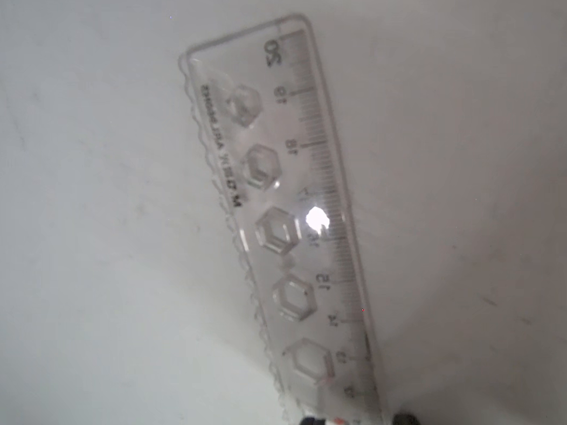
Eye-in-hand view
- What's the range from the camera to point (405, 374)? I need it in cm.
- 7.4 centimetres
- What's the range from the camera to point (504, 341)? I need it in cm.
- 6.1 centimetres
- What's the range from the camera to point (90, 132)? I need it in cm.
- 10.3 centimetres
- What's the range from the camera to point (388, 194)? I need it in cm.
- 6.5 centimetres
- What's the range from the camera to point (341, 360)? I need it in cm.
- 8.1 centimetres
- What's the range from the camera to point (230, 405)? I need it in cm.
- 10.9 centimetres
